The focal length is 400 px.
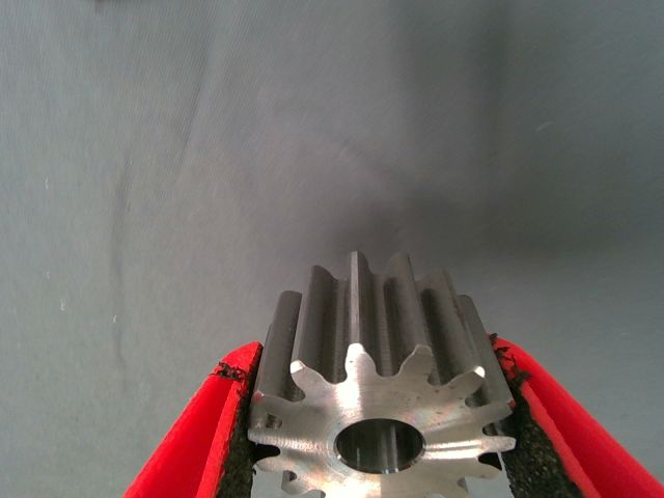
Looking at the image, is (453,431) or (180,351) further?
(180,351)

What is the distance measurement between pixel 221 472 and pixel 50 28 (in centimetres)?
12.8

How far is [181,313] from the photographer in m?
0.164

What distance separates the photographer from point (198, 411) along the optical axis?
6.7 centimetres

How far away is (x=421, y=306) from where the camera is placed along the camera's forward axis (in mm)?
79

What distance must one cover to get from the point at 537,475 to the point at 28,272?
176 mm

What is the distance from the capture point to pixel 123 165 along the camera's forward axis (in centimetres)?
13.3

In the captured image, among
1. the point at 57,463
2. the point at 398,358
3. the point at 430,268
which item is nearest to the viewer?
the point at 398,358

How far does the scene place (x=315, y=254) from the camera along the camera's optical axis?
15.3 centimetres

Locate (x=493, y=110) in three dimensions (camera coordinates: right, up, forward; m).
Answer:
(0.052, 0.045, 0.133)

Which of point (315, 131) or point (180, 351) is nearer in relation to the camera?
point (315, 131)

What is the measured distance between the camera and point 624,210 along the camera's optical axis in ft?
0.502

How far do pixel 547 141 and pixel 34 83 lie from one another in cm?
16.7

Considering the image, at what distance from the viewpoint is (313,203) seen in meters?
0.143

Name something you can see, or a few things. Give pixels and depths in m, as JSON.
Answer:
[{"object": "larger gear", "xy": [382, 398], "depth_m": 0.071}]

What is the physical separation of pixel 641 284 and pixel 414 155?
4.68 inches

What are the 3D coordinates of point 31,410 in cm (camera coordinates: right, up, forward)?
(-14.2, -7.7, 18.3)

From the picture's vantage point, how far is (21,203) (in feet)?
0.452
